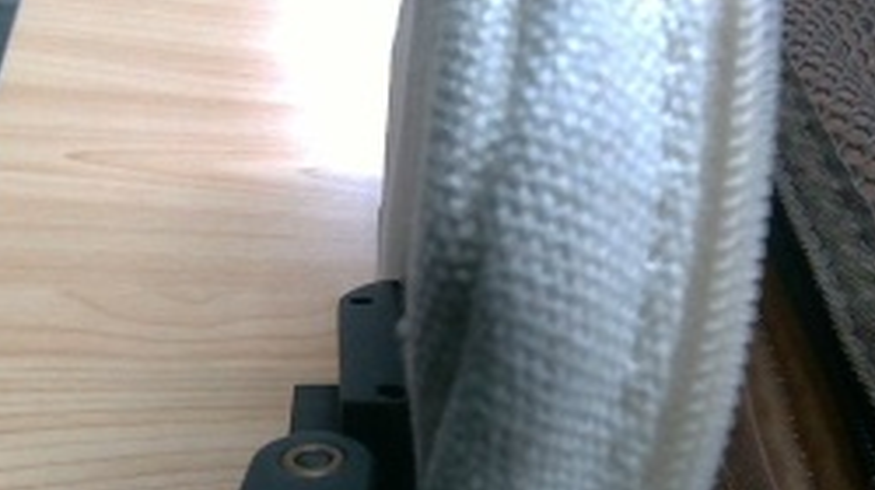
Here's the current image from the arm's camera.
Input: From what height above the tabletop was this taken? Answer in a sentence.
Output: The camera is 0.158 m above the tabletop.
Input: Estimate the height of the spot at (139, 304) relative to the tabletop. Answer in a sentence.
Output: Measured up from the tabletop, the spot at (139, 304) is at 0.000 m.
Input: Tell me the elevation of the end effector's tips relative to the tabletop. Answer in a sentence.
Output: To bring its tips level with the tabletop, the hand must descend 0.075 m.
